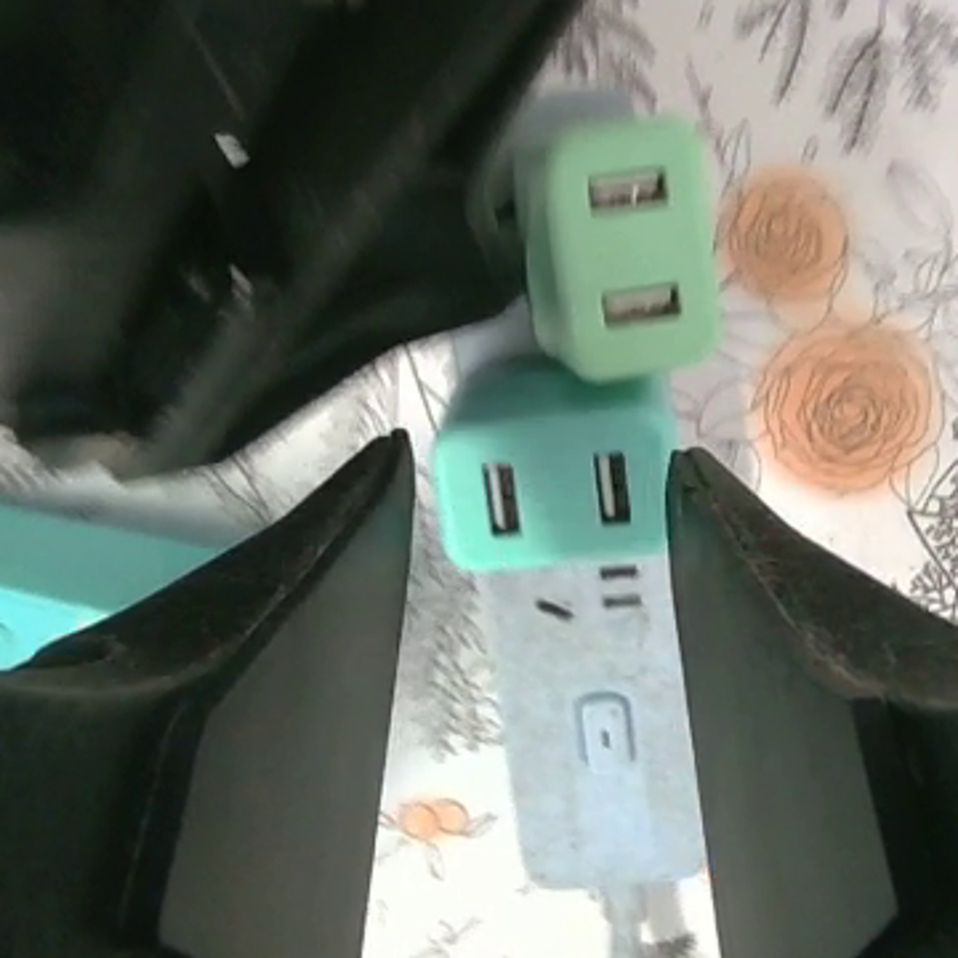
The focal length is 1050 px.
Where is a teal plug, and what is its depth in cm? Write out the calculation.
Location: (549, 456)
Endpoints: (548, 359), (561, 563)
Span in pixels = sqrt((561 - 548)**2 + (563 - 359)**2) = 204 px
Actual span ~ 3.6 cm
Depth = focal length * actual span / span in pixels = 1050 * 3.6 / 204 = 18.5 cm
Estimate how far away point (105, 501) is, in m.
0.250
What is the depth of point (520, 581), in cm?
22.1
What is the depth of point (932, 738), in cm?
4.6
